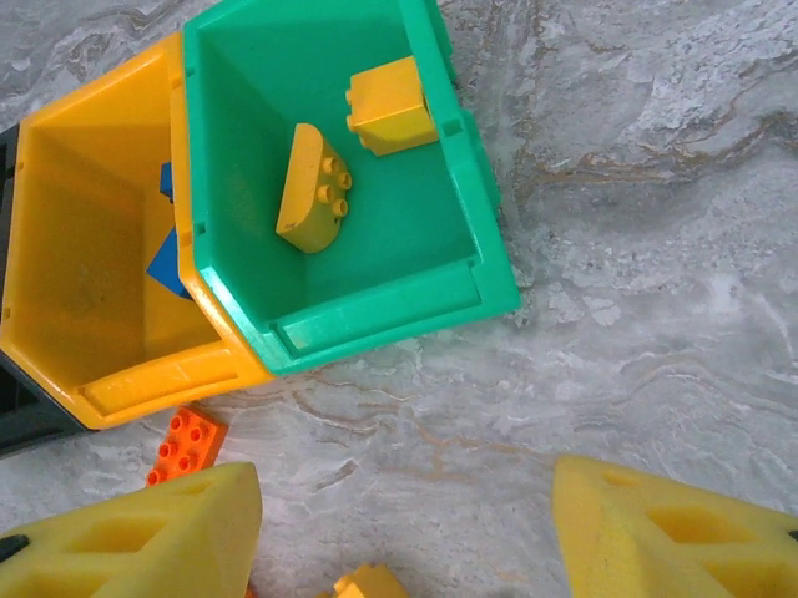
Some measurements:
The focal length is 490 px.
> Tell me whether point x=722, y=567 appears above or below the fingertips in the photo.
below
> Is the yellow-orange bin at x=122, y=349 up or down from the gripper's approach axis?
down
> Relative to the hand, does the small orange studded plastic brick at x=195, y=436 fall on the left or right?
left
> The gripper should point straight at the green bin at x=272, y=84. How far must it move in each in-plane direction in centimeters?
7.4 cm left, 6.5 cm up
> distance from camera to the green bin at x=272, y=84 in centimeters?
27.7 cm
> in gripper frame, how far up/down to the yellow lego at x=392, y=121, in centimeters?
4.9 cm up
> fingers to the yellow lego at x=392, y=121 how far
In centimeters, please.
19.7 cm
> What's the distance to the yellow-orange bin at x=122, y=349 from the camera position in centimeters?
28.8 cm
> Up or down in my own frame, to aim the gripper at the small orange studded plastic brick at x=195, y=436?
down
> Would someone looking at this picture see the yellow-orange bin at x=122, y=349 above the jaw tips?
yes
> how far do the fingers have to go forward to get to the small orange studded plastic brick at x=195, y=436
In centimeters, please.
13.9 cm
